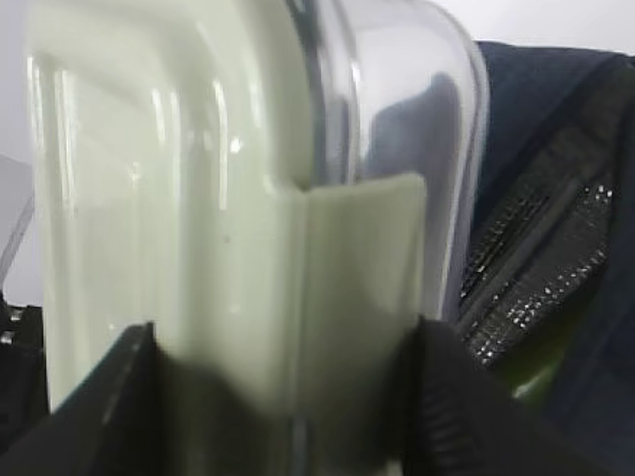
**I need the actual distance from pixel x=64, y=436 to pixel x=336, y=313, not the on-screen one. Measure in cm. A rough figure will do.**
4

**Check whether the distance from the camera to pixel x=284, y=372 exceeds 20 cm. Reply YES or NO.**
NO

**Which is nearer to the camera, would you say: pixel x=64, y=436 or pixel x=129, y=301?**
pixel x=64, y=436

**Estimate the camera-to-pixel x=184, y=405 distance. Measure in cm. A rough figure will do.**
11

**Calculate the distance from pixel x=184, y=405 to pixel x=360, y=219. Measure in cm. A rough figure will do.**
4

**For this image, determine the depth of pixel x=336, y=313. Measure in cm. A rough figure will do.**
10

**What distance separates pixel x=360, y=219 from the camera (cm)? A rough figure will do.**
10

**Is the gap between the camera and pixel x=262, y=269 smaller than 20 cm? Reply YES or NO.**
YES

